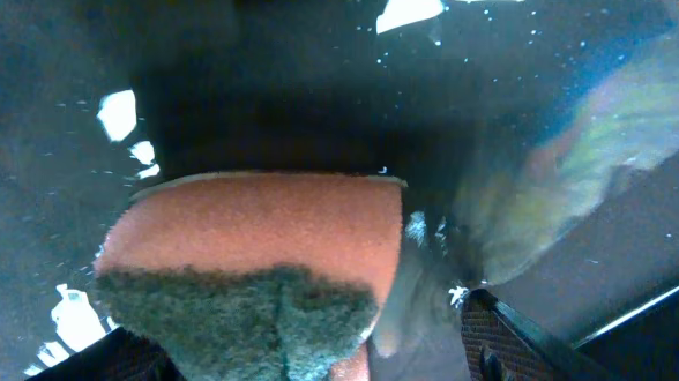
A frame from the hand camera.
<question>In the wrist cam view, is the sponge at 251,231 up or down from where the gripper points, and by how much? Roughly is fine.</question>
<answer>0.04 m up</answer>
<question>Should the hand be moved left or right to match up with the sponge at 251,231?</question>
<answer>Left</answer>
